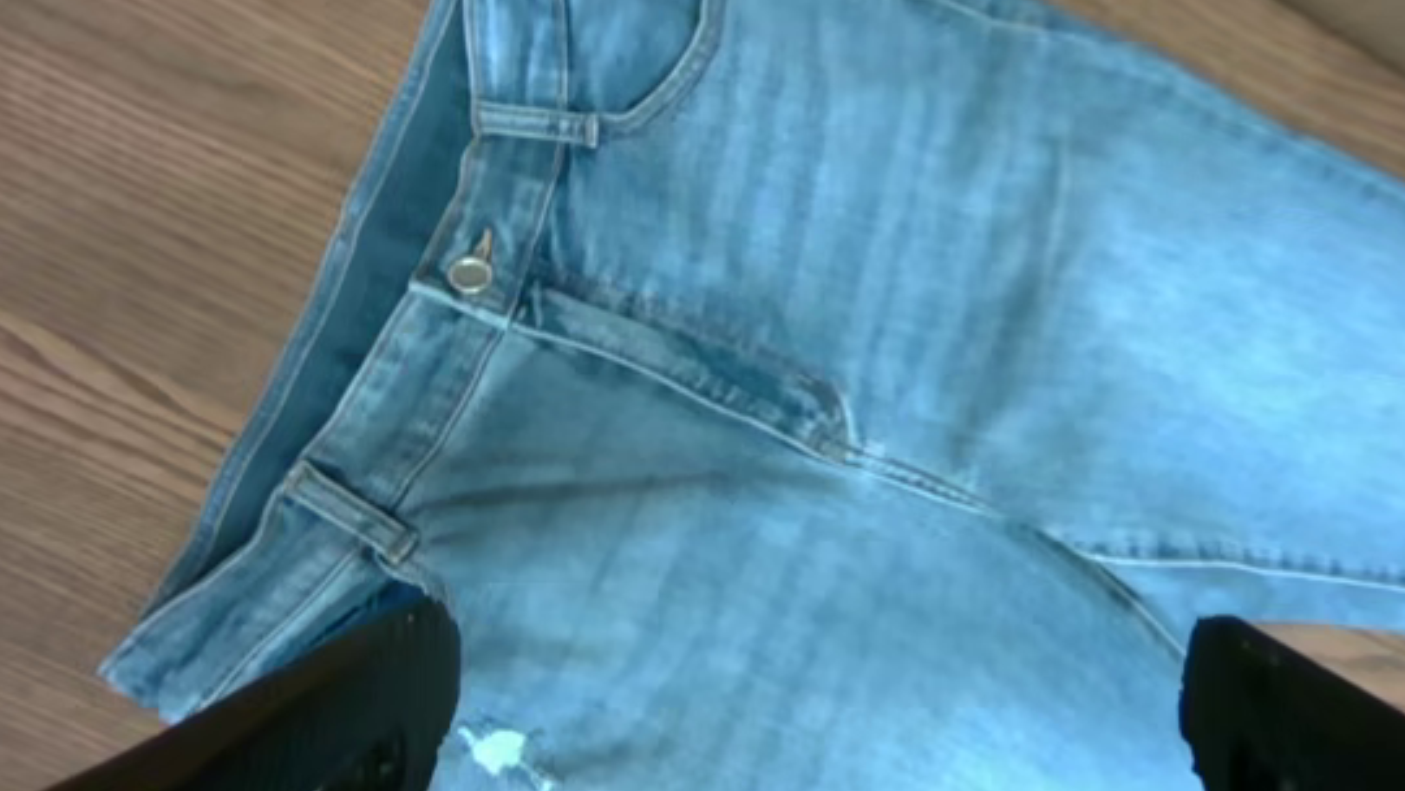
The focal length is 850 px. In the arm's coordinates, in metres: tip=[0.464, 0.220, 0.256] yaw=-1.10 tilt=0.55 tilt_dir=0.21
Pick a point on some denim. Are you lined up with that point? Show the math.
Denim: at (966, 368)
Where the gripper would land: (728, 475)
Offset right in the picture ≈ 0.100 m
Offset up in the picture ≈ 0.044 m
Picture right, in the arm's axes = (cos(yaw), sin(yaw)) = (cos(-1.10), sin(-1.10)) = (0.454, -0.891)
Picture up, in the arm's axes = (-sin(yaw), cos(yaw)) = (0.891, 0.454)
Move = offset right × picture right + offset up × picture up = 0.100 × (0.454, -0.891) + 0.044 × (0.891, 0.454) = (0.085, -0.069) m
Goal = tip + move = (0.464, 0.220) + (0.085, -0.069) = (0.549, 0.151) m
Distance to move = √(0.085² + (-0.069)²) = 0.109 m
Lined up (within 0.02 m)? 0.109 ≥ 0.02, so no
